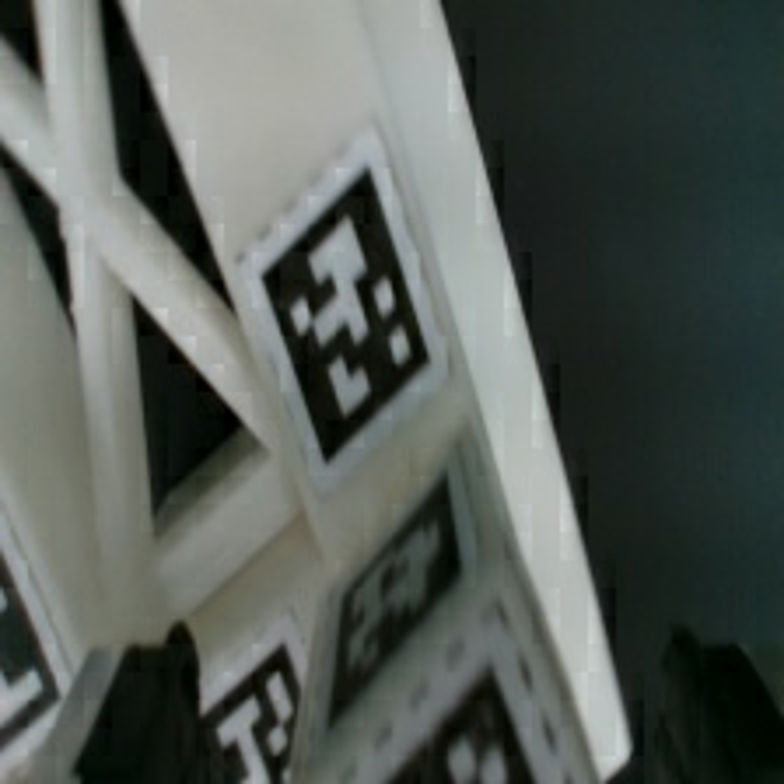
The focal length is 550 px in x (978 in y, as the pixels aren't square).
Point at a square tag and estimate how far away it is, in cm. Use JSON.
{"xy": [337, 292], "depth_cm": 8.7}
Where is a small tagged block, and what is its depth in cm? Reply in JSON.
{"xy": [435, 659], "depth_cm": 6.1}
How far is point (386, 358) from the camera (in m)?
0.09
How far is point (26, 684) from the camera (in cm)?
9.4
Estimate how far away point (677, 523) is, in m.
0.20
